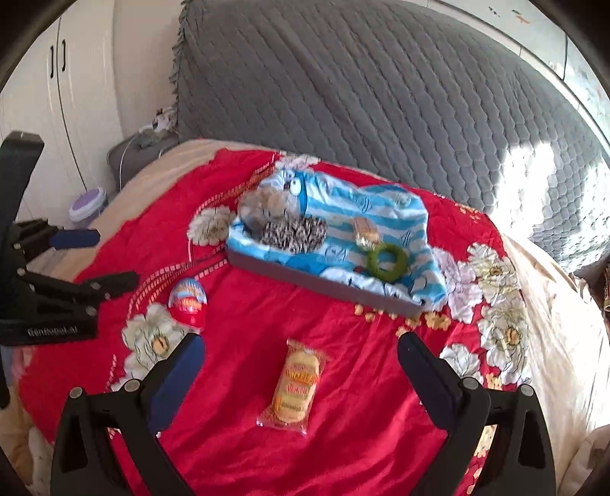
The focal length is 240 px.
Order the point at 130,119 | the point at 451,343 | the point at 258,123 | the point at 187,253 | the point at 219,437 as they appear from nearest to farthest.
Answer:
the point at 219,437
the point at 451,343
the point at 187,253
the point at 258,123
the point at 130,119

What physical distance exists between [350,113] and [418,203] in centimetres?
33.4

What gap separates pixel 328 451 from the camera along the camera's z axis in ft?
0.643

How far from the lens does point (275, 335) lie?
288mm

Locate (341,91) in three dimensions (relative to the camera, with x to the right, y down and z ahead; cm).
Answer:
(10.2, -46.4, 49.2)

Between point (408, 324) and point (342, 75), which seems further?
point (342, 75)

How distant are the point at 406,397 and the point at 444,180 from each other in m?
0.596

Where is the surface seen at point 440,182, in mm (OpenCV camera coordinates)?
(401, -242, 567)

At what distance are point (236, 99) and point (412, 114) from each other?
510 millimetres

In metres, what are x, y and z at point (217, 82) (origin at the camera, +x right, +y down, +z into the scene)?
(-0.266, -0.571, 0.529)

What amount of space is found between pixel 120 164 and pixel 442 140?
120.8cm

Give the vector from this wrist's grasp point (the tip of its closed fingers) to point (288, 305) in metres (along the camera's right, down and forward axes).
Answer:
(-0.021, 0.017, 0.188)

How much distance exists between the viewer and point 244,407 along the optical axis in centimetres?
22.4

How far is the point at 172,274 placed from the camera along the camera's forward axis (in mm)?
318

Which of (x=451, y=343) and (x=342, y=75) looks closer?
(x=451, y=343)

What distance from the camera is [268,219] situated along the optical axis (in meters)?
0.353

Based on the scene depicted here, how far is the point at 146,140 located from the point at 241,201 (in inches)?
32.02

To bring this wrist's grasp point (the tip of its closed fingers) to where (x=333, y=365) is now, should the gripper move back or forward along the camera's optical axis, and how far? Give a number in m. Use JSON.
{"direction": "forward", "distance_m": 0.135}

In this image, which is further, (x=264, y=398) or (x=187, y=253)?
(x=187, y=253)

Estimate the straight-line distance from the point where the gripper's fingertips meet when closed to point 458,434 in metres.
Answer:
0.098

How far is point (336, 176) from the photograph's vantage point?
531 millimetres

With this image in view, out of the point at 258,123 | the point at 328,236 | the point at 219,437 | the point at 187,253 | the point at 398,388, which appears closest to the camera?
the point at 219,437

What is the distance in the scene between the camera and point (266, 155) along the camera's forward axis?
0.552 metres

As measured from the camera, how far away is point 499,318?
0.972 feet

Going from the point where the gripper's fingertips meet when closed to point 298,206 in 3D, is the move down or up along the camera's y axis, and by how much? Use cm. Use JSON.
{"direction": "up", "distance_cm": 13.4}

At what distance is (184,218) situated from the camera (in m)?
0.390

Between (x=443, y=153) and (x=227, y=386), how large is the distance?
2.355 feet
